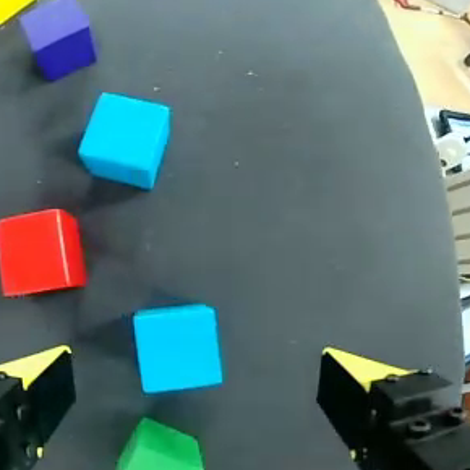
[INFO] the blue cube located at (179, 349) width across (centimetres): 3.2
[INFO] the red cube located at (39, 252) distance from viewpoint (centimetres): 12.1
